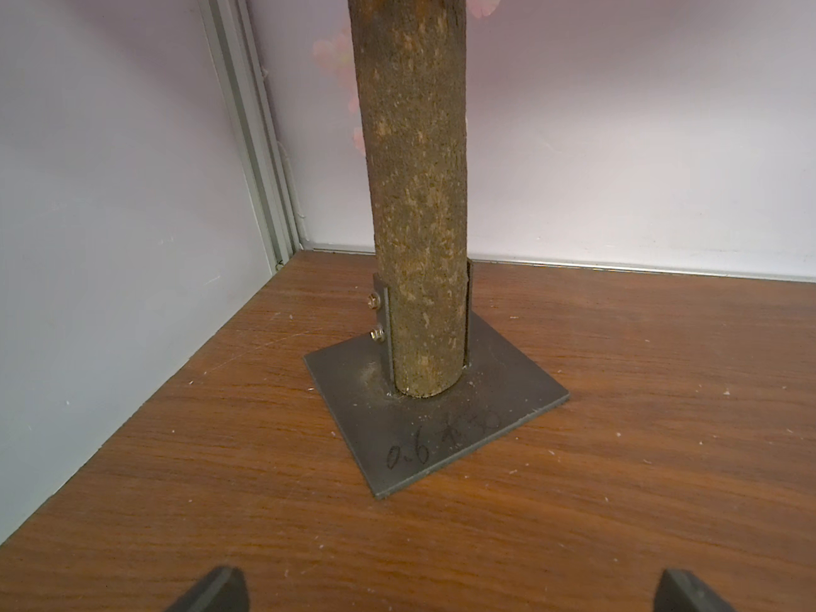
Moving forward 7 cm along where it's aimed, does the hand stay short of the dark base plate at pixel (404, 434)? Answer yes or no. yes
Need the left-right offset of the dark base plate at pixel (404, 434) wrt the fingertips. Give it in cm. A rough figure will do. 3 left
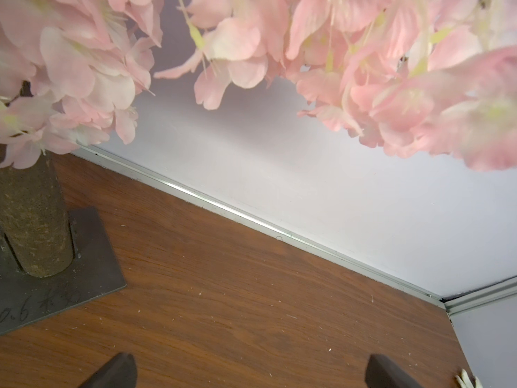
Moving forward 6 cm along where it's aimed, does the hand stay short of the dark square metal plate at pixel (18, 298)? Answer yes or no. yes
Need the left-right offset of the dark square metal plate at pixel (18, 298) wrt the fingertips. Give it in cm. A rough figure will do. 27 left
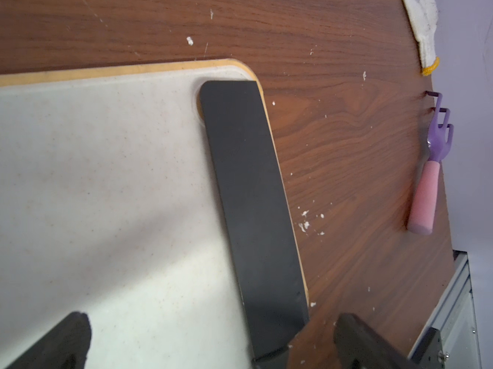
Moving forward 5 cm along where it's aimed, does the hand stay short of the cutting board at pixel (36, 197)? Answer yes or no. no
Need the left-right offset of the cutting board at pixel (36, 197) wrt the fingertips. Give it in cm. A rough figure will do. 8 left
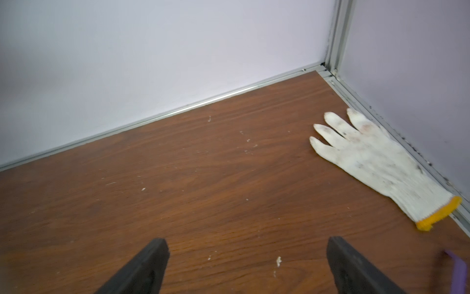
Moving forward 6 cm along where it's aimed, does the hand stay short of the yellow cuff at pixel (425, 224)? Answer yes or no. yes
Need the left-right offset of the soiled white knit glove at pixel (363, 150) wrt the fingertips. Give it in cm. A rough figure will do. 21 right
